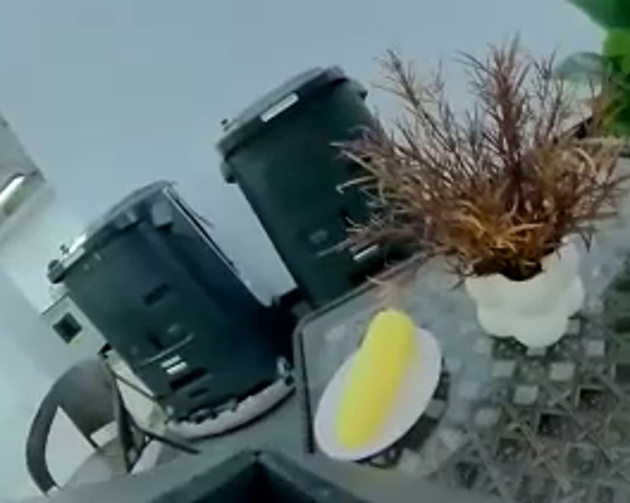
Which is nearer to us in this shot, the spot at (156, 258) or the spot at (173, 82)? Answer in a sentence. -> Between the spot at (156, 258) and the spot at (173, 82), the one more in the foreground is the spot at (156, 258).
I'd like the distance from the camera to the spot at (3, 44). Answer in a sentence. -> The spot at (3, 44) lies at roughly 1.54m from the camera.
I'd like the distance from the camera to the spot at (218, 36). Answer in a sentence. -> Along the camera's viewing axis, the spot at (218, 36) is 1.59m out.
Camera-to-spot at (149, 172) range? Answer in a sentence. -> From where the picture was taken, the spot at (149, 172) is about 1.82m away.
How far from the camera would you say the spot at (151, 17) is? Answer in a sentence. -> The spot at (151, 17) appears at a camera distance of 1.54m.
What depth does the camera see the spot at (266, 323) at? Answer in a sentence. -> Measured from the camera, the spot at (266, 323) is 1.62m away.
